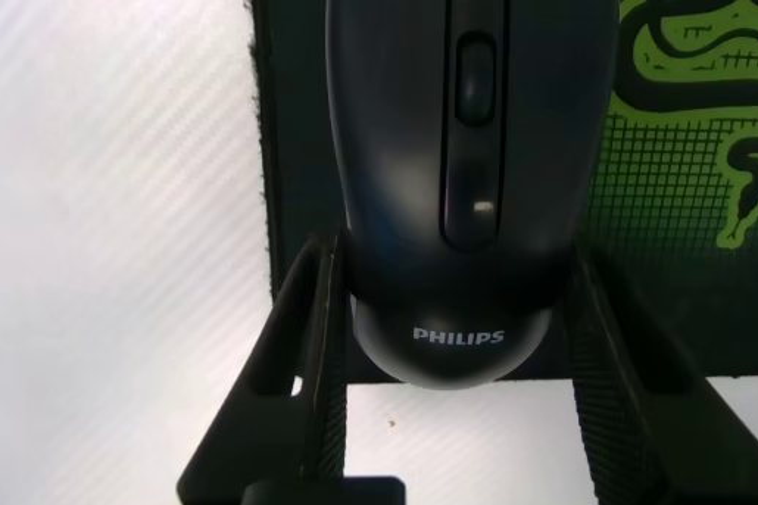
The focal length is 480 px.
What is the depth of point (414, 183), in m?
0.093
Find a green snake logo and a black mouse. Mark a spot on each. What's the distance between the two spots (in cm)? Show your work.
Green snake logo: at (702, 71), depth ~ 14.7 cm
Black mouse: at (470, 80), depth ~ 8.7 cm
Gap across the image ~ 8.4 cm
Depth gap = 14.7 - 8.7 = 6.0 cm
Total distance = sqrt(gap across the image**2 + depth gap**2) = sqrt(8.4**2 + 6.0**2) = 10.3 cm
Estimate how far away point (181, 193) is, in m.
0.150
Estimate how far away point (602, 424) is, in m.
0.090
